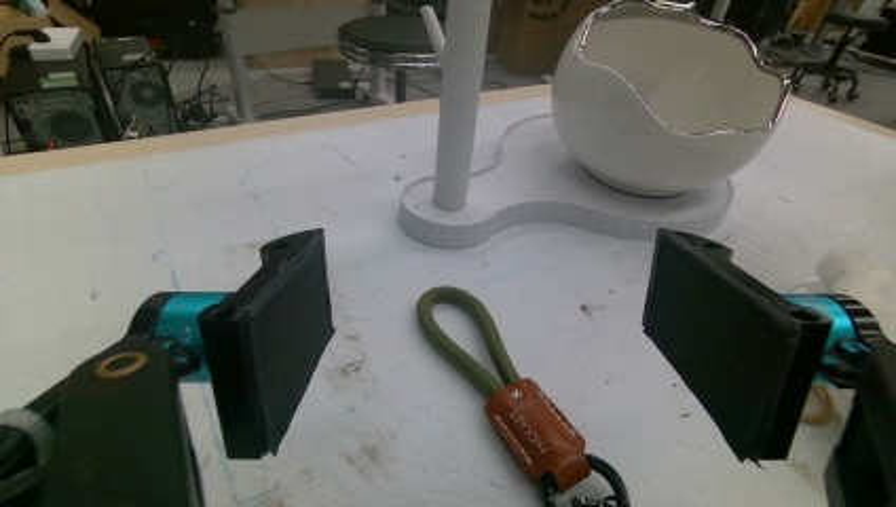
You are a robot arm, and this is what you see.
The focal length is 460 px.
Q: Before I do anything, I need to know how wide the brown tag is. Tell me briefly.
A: Best guess: 2.3 centimeters.
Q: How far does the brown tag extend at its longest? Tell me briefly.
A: Maybe 4.0 centimeters.
